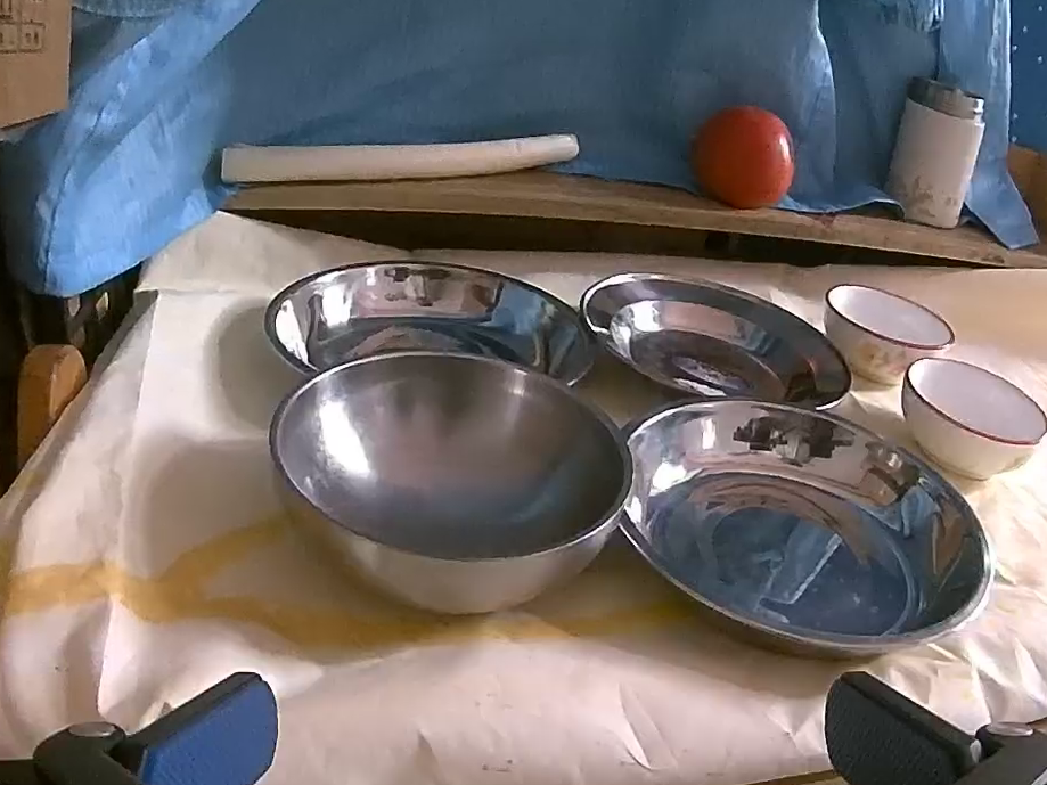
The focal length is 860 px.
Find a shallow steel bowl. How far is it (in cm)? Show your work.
Position in the image: (428, 326)
Edges: (266, 313), (584, 327)
Size in the image = sqrt((584 - 266)^2 + (327 - 313)^2) = 318 px
Physical size ≈ 16.4 cm
Distance = focal length * physical size / size in the image = 860 * 16.4 / 318 = 44.4 cm
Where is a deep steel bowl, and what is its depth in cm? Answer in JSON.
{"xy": [448, 477], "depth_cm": 31.3}
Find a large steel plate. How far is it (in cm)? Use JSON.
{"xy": [810, 531], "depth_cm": 34.3}
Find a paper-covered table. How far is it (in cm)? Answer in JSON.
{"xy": [360, 694], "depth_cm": 24.5}
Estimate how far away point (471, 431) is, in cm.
32.3
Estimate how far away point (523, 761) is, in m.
0.233
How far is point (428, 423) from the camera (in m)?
0.320
